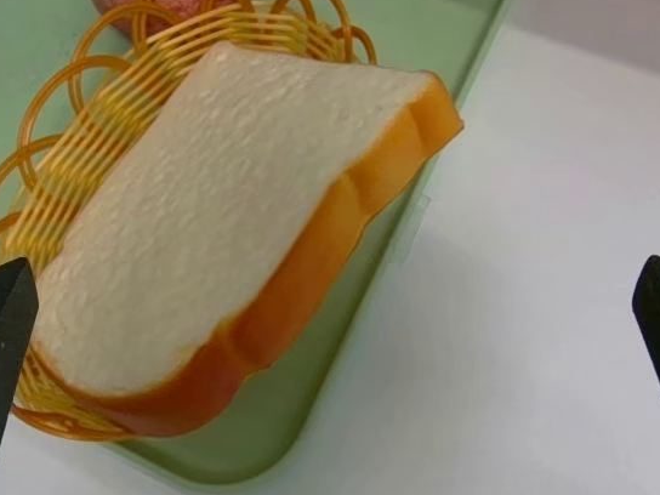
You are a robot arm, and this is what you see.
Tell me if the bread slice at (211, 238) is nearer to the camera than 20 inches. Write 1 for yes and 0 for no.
1
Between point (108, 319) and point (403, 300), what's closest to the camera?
point (108, 319)
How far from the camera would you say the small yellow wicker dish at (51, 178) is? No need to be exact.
11 inches
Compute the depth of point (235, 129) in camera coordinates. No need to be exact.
10 inches
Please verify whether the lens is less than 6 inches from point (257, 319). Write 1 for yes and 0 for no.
0
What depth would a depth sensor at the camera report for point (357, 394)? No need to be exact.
11 inches
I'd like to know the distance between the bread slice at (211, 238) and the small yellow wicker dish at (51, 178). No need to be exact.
3 inches
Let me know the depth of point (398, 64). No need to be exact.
13 inches
